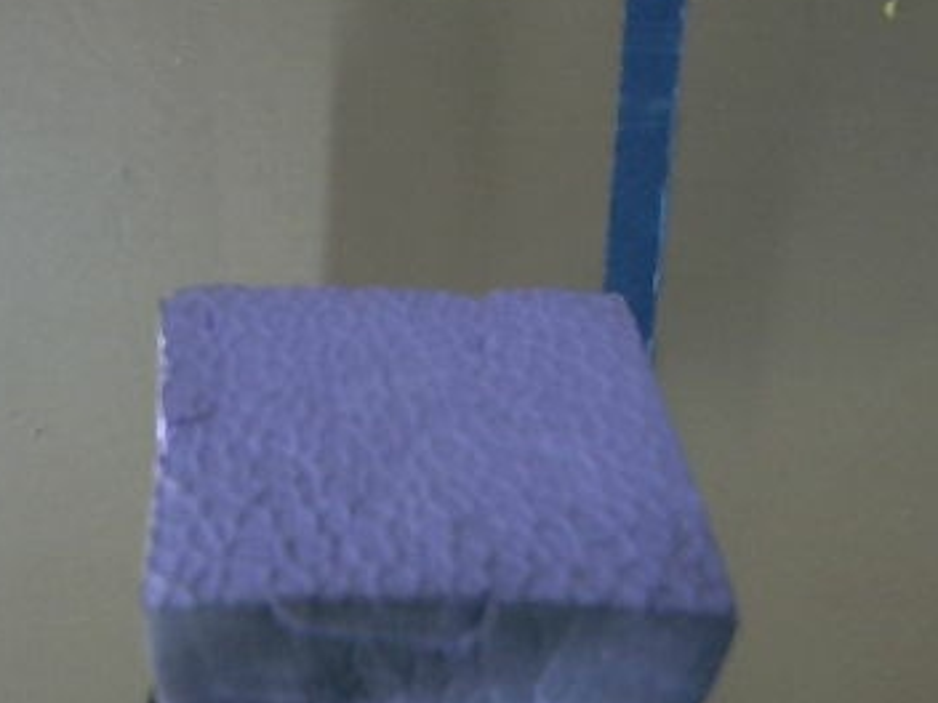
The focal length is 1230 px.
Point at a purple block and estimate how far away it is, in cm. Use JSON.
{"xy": [438, 589], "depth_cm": 13.0}
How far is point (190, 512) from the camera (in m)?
0.136
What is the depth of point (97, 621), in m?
0.257
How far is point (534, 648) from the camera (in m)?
0.131
